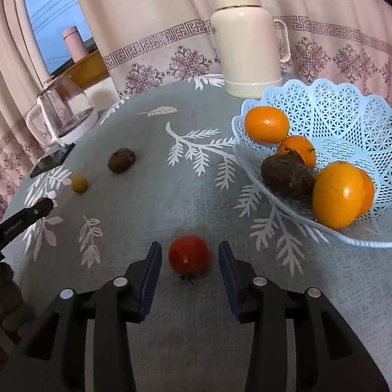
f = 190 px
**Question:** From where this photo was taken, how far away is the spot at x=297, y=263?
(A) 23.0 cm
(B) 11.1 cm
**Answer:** B

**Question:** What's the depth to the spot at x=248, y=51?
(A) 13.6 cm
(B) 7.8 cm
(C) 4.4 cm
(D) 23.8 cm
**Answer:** D

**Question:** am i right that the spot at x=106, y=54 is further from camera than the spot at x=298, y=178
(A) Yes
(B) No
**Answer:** A

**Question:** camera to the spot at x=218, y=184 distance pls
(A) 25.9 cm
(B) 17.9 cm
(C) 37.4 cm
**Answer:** B

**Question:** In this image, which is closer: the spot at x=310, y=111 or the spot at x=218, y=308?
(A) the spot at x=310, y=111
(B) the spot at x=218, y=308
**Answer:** B

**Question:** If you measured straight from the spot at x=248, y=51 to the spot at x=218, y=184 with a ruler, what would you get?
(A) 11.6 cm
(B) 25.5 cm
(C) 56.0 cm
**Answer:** B

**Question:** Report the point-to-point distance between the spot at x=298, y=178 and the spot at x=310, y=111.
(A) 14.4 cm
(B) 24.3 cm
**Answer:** A

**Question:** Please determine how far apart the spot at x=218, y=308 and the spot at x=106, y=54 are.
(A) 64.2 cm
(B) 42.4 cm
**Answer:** A

